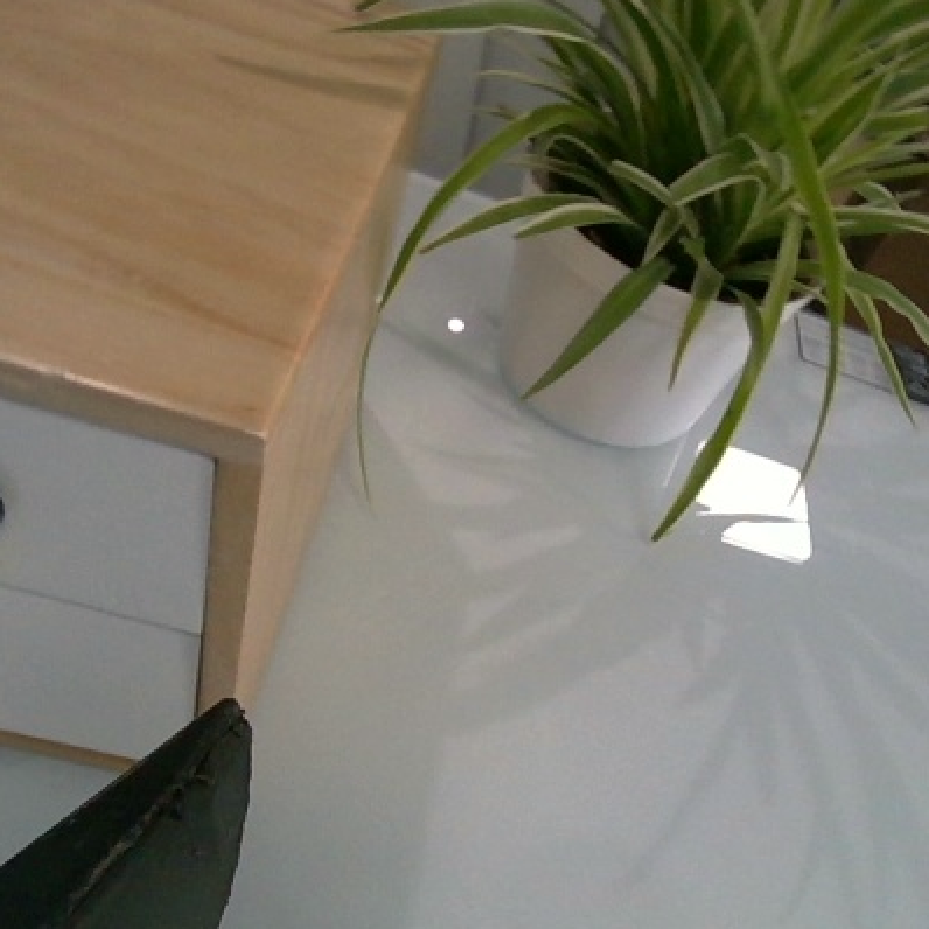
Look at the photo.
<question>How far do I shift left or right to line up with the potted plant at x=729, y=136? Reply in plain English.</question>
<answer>Taken left-right from the claw, the potted plant at x=729, y=136 is located 2.8 in to the right.</answer>
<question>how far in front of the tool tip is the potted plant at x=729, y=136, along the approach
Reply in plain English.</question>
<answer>Measured along the approach axis, the fingertips are short of the potted plant at x=729, y=136 by 15.6 in.</answer>
